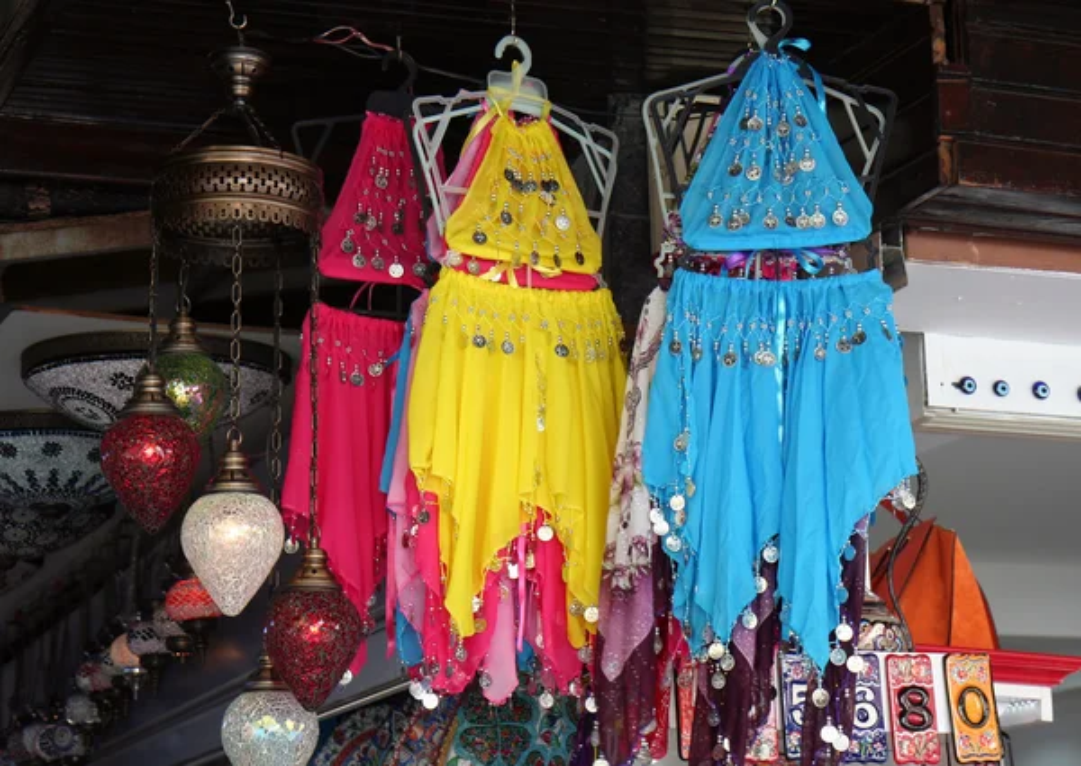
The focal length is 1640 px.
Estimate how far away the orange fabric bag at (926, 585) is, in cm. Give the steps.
Edge pixels: (923, 519), (984, 651)
Physical size ≈ 33.5 cm
Apparent size = √((984 − 923)² + (651 − 519)²) = 145 px
Depth = focal length × physical size ÷ apparent size = 1640 × 33.5 ÷ 145 = 378.9 cm
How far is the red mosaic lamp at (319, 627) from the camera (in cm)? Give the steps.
Edge pixels: (314, 543), (313, 711)
Physical size ≈ 29.3 cm
Apparent size = √((314 − 313)² + (711 − 543)²) = 168 px
Depth = focal length × physical size ÷ apparent size = 1640 × 29.3 ÷ 168 = 286.0 cm
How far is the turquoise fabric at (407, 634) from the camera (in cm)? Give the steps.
Edge pixels: (399, 608), (408, 667)
Physical size ≈ 11.7 cm
Apparent size = √((408 − 399)² + (667 − 608)²) = 60 px
Depth = focal length × physical size ÷ apparent size = 1640 × 11.7 ÷ 60 = 319.8 cm
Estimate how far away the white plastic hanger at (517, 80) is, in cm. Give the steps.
Edge pixels: (517, 36), (517, 112)
Physical size ≈ 15.7 cm
Apparent size = 112 − 36 = 76 px
Depth = focal length × physical size ÷ apparent size = 1640 × 15.7 ÷ 76 = 338.8 cm
